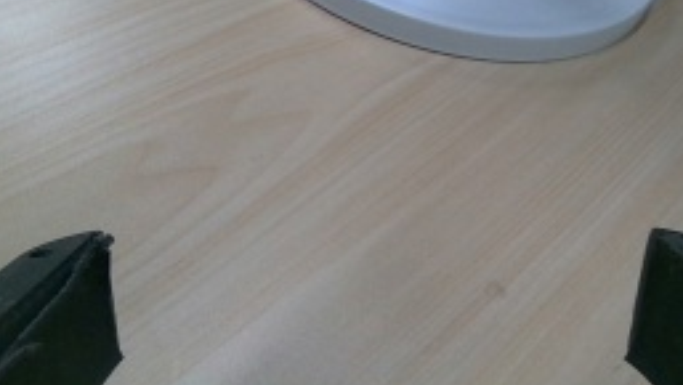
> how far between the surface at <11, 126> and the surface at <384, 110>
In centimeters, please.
12.5
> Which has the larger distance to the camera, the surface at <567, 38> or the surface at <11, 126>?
surface at <567, 38>
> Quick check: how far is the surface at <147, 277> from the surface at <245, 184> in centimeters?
4.3
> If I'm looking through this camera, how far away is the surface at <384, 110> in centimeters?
21.2
